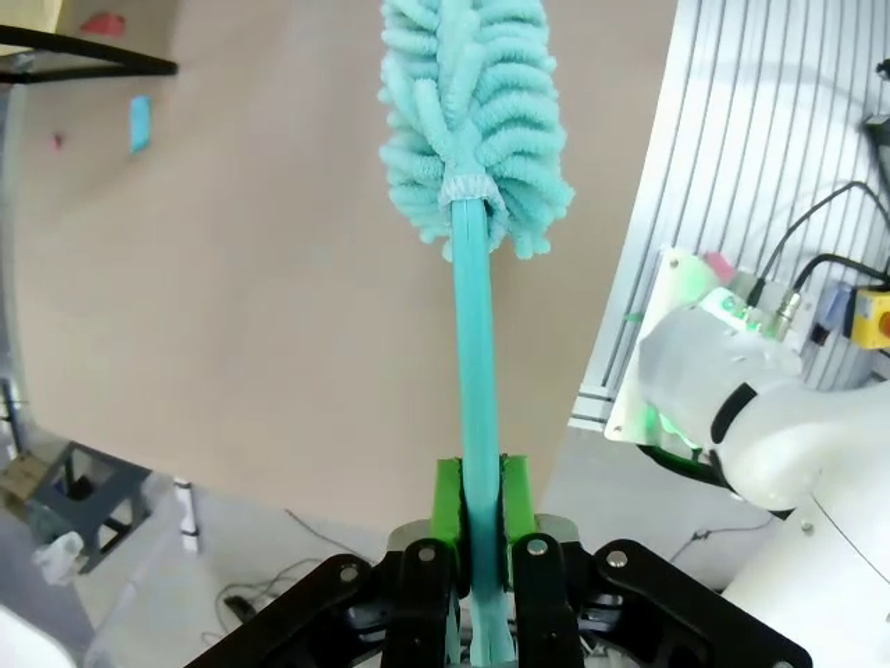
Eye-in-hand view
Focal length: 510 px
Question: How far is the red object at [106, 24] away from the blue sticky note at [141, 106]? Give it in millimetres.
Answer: 104 mm

